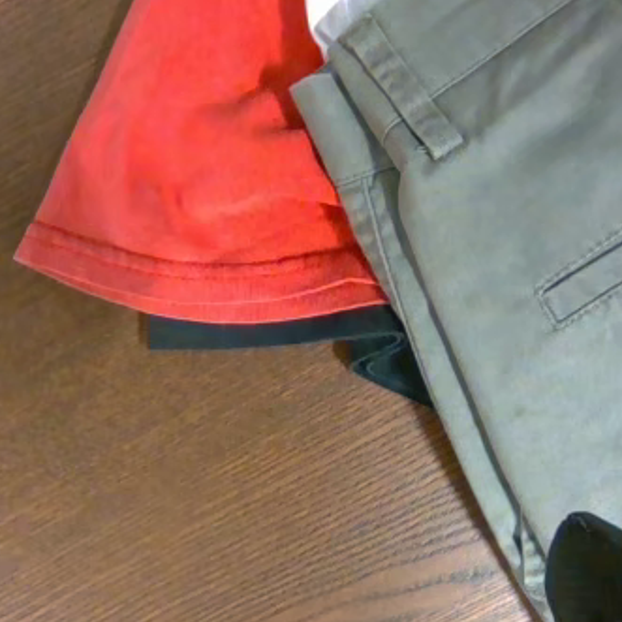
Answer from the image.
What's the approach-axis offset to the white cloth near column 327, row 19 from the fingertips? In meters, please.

About 0.153 m along the axis.

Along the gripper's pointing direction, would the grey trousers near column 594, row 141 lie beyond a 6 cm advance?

Yes.

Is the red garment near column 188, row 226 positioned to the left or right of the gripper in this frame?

From what I can see, left.

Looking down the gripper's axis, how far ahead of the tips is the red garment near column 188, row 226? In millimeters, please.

Approximately 140 mm.

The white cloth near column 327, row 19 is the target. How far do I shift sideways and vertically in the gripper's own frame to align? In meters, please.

To center the white cloth near column 327, row 19 on the tool axis, the gripper moves 0.020 m right and 0.078 m up.

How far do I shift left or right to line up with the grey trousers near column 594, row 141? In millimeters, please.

Maybe 100 mm right.

